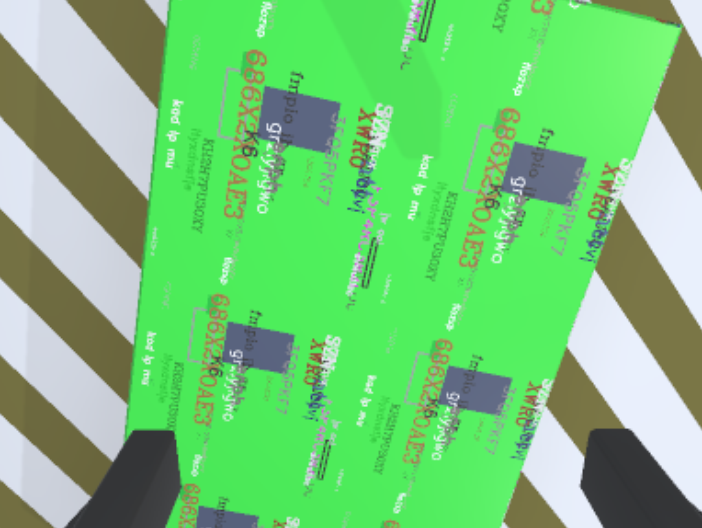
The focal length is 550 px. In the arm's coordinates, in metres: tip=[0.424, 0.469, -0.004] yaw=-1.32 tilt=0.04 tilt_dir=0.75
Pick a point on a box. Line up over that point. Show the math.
Box: at (355, 304)
Going straight down, the gripper lands at: (375, 359)
Error right in the image: about -0.005 m
Error up in the image: about 0.014 m
Image right, in the arm's axes = (cos(yaw), sin(yaw)) = (cos(-1.32), sin(-1.32)) = (0.248, -0.969)
Image up, in the arm's axes = (-sin(yaw), cos(yaw)) = (0.969, 0.248)
Move = error right * image right + error up * image up = -0.005 * (0.248, -0.969) + 0.014 * (0.969, 0.248) = (0.012, 0.008) m
Goal = tip + move = (0.424, 0.469) + (0.012, 0.008) = (0.436, 0.477) m
Distance to move = sqrt(0.012^2 + 0.008^2) = 0.014 m
Lined up before the move (within 0.02 m)? 0.014 < 0.02, so yes
